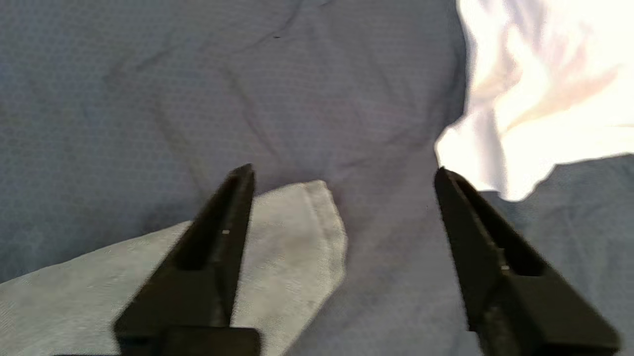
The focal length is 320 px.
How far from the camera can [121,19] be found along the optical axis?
0.260 metres

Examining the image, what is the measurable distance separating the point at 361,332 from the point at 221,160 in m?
0.164

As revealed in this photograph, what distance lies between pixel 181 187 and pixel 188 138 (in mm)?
39

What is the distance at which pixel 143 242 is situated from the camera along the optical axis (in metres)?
0.210

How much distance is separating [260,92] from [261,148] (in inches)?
1.95

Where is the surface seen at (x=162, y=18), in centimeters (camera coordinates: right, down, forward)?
(-13.2, -13.6, 26.7)

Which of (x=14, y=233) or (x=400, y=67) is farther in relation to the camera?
(x=400, y=67)

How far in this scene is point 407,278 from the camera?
0.240 m

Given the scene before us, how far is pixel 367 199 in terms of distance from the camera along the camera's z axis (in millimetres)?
258

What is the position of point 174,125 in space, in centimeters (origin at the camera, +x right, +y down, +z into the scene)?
(-11.3, -4.2, 24.7)

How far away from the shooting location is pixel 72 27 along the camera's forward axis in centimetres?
25.1

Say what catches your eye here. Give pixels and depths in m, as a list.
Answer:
- pale shorts (278, 237): 0.233 m
- bright white cloth (540, 89): 0.252 m

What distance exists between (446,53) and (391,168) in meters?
0.135

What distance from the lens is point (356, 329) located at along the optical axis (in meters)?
0.227

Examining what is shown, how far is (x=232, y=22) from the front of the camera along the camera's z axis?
27.7cm

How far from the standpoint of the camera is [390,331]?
22.9cm
